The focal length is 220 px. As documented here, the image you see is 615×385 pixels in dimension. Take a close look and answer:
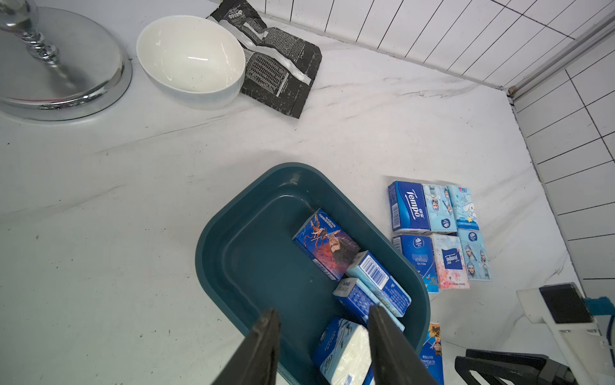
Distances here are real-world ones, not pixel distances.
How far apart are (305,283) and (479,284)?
29.9 cm

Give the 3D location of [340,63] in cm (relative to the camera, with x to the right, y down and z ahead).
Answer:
(4.5, -23.9, 42.5)

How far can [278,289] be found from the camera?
0.26 m

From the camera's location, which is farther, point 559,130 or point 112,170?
point 559,130

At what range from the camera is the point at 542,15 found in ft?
1.52

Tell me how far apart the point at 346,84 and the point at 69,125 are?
1.298ft

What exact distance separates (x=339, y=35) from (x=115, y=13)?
1.243 feet

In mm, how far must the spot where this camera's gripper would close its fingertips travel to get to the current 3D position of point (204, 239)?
148

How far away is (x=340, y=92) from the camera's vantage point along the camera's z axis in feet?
1.31

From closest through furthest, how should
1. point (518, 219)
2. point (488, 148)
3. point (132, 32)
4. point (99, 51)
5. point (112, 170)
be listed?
1. point (112, 170)
2. point (99, 51)
3. point (132, 32)
4. point (518, 219)
5. point (488, 148)

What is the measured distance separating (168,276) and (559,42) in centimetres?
90.1

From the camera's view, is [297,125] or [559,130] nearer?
[297,125]

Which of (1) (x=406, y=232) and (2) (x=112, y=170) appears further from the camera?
(1) (x=406, y=232)

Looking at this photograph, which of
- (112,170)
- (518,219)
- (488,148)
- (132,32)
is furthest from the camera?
(488,148)

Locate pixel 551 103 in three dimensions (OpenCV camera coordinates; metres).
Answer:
(0.586, -0.211, 0.541)

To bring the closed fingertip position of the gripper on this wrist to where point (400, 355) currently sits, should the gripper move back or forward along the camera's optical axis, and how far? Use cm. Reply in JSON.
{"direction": "back", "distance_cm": 2.8}

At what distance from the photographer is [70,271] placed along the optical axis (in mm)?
211

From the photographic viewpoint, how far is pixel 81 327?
201mm

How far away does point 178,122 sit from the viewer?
0.954ft

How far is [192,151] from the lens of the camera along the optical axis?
0.930 feet

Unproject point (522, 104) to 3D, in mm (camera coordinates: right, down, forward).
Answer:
(567, -230, 599)

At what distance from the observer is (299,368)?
0.752 ft

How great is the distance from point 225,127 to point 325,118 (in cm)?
16.0

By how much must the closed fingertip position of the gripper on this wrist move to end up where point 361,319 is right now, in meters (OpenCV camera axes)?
(0.048, 0.080, 0.144)

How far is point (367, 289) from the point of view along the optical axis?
0.799 ft

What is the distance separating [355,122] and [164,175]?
29.9 cm

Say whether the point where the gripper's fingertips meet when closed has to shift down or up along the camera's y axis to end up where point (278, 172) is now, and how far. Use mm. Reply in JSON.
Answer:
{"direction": "up", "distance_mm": 73}
